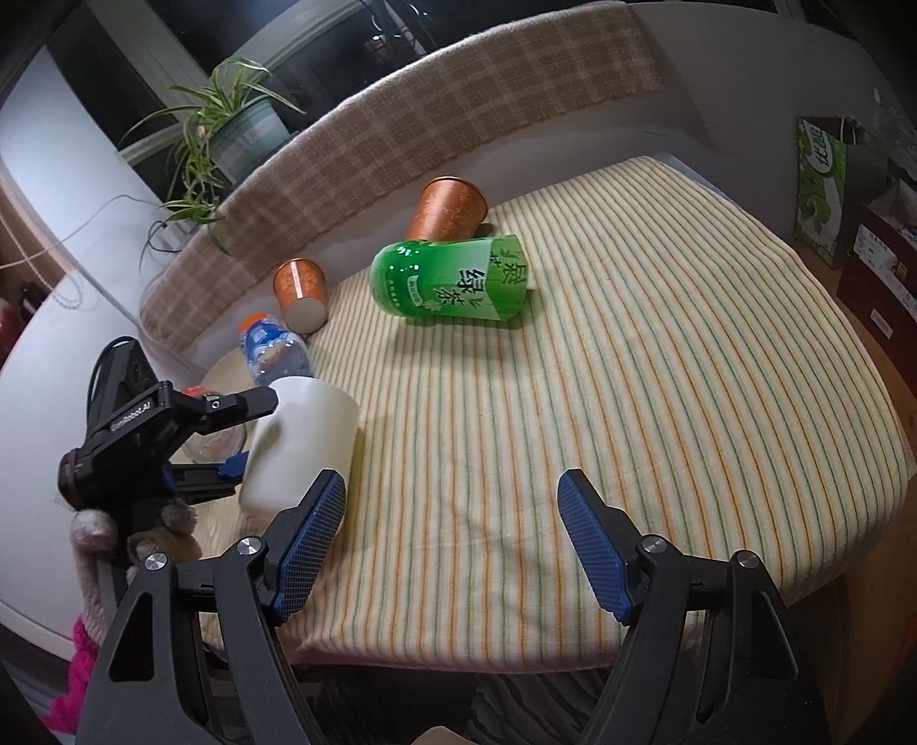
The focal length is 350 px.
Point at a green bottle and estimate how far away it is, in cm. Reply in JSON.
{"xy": [475, 278], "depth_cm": 21.8}
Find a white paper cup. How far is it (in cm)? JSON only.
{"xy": [310, 433], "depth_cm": 20.4}
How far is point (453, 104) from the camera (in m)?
0.30
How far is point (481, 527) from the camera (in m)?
0.17
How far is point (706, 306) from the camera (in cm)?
17.8
